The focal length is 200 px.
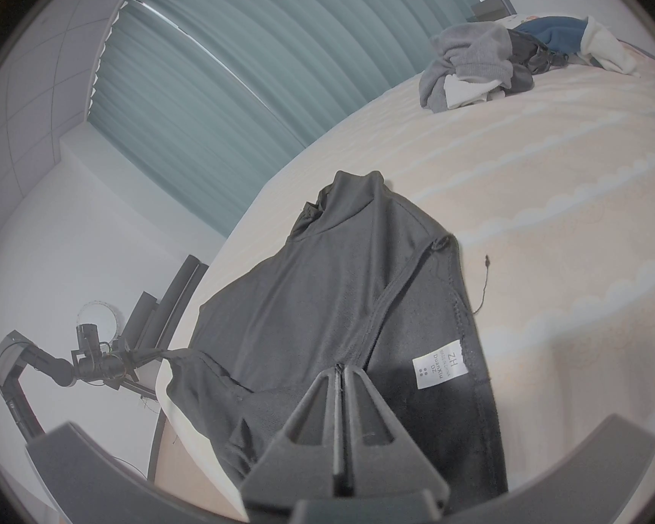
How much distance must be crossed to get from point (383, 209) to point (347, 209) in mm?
75

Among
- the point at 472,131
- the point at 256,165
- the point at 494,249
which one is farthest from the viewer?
the point at 256,165

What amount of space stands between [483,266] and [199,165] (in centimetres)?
229.2

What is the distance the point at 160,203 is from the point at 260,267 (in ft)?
8.023

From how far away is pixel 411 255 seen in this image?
14.9cm

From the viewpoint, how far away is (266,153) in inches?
61.26

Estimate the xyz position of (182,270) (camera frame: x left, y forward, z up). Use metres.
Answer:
(1.628, 1.907, -0.082)

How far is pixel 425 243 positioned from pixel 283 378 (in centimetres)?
17.0

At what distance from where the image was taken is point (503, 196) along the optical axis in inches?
4.72

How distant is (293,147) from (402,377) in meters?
1.760

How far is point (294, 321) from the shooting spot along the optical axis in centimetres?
20.2

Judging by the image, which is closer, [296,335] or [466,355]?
[466,355]

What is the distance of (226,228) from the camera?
233.0 cm

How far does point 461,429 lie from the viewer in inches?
2.51

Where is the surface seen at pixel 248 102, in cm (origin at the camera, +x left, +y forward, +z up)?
(62.4, 121.7, 123.2)

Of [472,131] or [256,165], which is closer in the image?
[472,131]

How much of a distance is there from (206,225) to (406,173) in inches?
103.65

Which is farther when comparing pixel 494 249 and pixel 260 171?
pixel 260 171

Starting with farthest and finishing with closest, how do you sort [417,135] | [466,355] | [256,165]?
[256,165], [417,135], [466,355]

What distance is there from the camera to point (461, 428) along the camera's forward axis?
2.53 inches

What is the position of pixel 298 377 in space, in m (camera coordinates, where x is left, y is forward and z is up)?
(0.025, 0.152, -0.099)

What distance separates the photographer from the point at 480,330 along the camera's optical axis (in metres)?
0.090

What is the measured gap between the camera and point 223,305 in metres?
0.410
